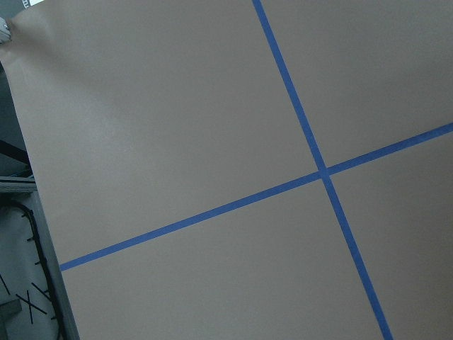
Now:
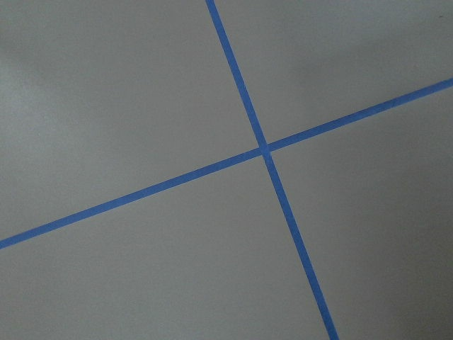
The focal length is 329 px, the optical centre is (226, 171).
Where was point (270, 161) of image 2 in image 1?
[329, 185]
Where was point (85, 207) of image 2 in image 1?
[159, 226]
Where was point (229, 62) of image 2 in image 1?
[288, 90]
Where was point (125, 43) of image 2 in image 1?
[191, 76]
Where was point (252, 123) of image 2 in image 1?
[311, 148]
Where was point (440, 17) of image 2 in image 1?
out of view
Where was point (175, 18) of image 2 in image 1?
[236, 50]
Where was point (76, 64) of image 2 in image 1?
[148, 97]
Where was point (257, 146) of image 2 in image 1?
[316, 169]
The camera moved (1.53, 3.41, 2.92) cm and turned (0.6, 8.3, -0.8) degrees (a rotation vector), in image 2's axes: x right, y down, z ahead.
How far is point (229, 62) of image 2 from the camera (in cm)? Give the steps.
In image 1: (288, 90)
Lens distortion: small
Corrected for the turn = (288, 90) rotated by (-0.6, -8.3, 0.8) degrees = (241, 95)
Shift in y = 95 − 62 = 33 px
Pixels from centre = 95 − 171 = -76 px
Depth = (focal length × move down − pixels from centre × move ahead) ÷ shift = (329 × 3.41 − (-76) × 2.92) ÷ 33 = (1121.89 − (-221.92)) ÷ 33 = 1343.81 ÷ 33 = 40.7 cm
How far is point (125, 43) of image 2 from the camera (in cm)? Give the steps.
In image 1: (191, 76)
Lens distortion: small
Corrected for the turn = (191, 76) rotated by (-0.6, -8.3, 0.8) degrees = (143, 76)
Shift in y = 76 − 43 = 33 px
Pixels from centre = 76 − 171 = -95 px
Depth = (focal length × move down − pixels from centre × move ahead) ÷ shift = (329 × 3.41 − (-95) × 2.92) ÷ 33 = (1121.89 − (-277.4)) ÷ 33 = 1399.29 ÷ 33 = 42.4 cm
